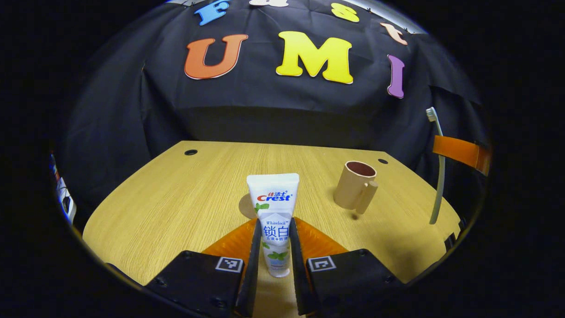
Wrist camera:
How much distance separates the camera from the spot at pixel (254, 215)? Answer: around 25.6 cm
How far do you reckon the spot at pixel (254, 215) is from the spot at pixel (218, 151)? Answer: around 36.2 cm
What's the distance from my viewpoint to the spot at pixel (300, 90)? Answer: around 56.5 cm
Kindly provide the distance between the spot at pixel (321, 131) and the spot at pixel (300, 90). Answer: around 23.1 cm
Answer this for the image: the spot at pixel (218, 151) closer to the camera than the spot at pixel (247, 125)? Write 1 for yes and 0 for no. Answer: 1
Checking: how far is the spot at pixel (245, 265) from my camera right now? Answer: around 6.3 cm
